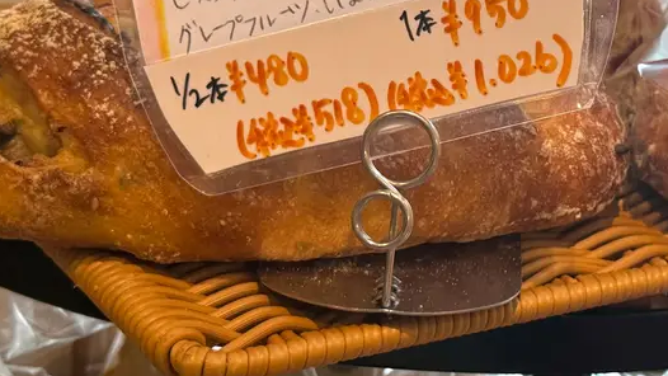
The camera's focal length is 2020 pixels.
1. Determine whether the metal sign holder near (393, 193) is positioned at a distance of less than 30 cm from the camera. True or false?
false
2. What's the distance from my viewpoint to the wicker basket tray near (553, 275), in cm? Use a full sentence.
In this image, the depth of the wicker basket tray near (553, 275) is roughly 55.7 cm.
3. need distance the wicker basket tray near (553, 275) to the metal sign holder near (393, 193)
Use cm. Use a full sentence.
The segment joining the wicker basket tray near (553, 275) and the metal sign holder near (393, 193) has a length of 5.9 cm.
